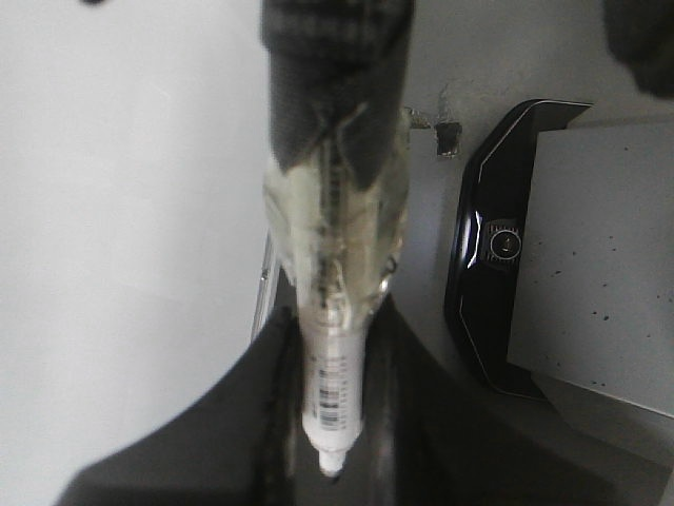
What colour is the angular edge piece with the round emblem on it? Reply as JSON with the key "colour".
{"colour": "black"}

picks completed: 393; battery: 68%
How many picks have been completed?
393 picks have been completed.

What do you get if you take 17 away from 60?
It is 43.

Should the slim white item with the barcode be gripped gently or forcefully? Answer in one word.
Gently

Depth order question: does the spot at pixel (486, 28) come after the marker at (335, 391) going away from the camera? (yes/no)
yes

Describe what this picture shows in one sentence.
A blurry, slim white item with a barcode and a dark upper part is close to the camera, with a pale surface and a black-edged grey object behind it.

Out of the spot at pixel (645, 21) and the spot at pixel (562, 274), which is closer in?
the spot at pixel (645, 21)

